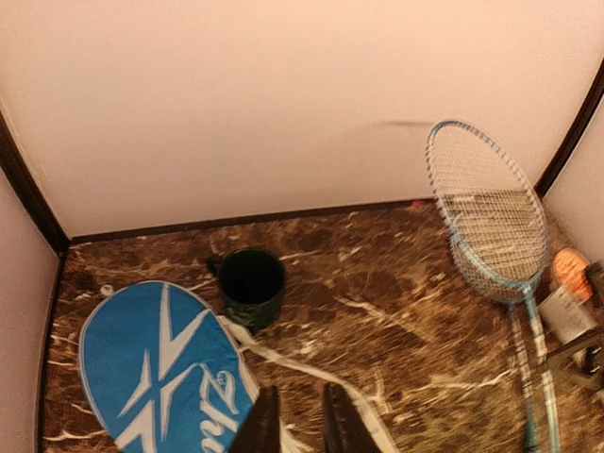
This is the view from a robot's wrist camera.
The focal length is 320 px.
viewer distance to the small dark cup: 44.6cm
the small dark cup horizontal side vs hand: Left
